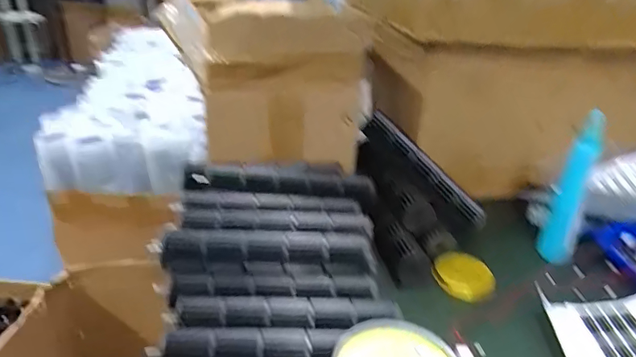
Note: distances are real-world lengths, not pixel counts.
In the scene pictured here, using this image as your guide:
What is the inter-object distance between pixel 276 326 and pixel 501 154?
488 mm

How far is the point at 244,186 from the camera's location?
637 mm

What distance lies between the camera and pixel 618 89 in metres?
0.742

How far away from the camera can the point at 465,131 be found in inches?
28.42

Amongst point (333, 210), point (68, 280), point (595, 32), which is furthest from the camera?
point (68, 280)

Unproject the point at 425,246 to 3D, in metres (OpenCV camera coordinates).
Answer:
(0.141, 0.090, 0.619)

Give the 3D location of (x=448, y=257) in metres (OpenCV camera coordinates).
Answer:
(0.171, 0.104, 0.617)

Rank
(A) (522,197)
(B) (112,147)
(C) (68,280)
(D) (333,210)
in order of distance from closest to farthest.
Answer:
(D) (333,210) → (A) (522,197) → (C) (68,280) → (B) (112,147)

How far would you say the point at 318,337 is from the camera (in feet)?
1.476

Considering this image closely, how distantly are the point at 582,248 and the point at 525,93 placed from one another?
0.237 m

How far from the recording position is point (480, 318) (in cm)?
55.1

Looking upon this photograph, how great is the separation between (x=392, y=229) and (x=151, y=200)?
0.756 metres

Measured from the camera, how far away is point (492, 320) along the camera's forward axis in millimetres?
546

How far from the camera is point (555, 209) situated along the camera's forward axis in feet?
2.134

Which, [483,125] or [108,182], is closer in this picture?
[483,125]

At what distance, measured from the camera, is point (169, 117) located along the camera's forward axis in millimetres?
1486

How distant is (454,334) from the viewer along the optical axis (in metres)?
0.527

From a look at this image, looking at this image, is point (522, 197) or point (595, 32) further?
point (522, 197)

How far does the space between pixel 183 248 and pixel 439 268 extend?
12.24 inches

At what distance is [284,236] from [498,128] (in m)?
0.404

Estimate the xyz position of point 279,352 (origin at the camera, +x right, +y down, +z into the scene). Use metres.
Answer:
(-0.036, 0.162, 0.437)

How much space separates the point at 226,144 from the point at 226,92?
0.116 metres

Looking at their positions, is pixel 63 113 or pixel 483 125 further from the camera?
pixel 63 113
